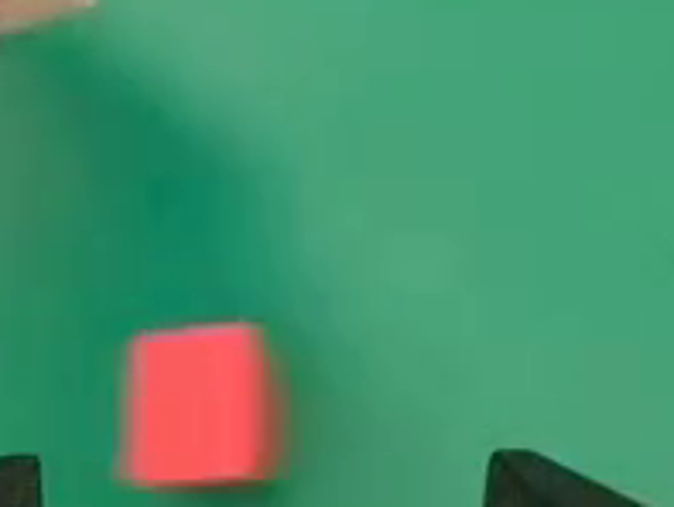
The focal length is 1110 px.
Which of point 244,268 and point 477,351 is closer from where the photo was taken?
point 477,351

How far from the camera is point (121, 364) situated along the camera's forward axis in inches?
11.60

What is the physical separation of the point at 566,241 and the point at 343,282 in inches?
2.12

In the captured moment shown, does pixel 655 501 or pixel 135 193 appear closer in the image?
pixel 655 501

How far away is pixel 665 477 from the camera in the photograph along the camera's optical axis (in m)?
0.237

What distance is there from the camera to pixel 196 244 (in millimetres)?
304

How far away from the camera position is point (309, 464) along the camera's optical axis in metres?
0.264

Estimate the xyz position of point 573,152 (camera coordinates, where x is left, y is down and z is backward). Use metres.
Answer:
(-0.054, -0.024, -0.277)

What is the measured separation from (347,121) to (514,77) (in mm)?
44

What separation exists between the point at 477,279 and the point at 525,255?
0.012 meters

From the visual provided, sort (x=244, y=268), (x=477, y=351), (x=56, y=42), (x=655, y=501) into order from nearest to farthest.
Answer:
(x=655, y=501), (x=477, y=351), (x=244, y=268), (x=56, y=42)

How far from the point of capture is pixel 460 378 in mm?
261

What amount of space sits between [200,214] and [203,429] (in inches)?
2.98

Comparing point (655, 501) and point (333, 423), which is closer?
point (655, 501)

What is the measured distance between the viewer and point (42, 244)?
323 mm

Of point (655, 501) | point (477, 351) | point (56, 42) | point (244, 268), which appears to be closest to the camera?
point (655, 501)

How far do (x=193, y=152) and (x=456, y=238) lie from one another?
0.278 ft

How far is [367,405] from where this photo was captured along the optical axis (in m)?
0.266

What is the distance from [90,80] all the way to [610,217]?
0.546ft

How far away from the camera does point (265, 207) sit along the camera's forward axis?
0.302 metres

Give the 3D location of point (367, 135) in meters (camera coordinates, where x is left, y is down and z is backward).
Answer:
(-0.007, -0.031, -0.301)

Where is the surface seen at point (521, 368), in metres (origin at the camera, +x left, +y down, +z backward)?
(-0.040, 0.026, -0.257)

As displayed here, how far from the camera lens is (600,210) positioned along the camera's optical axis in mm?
269
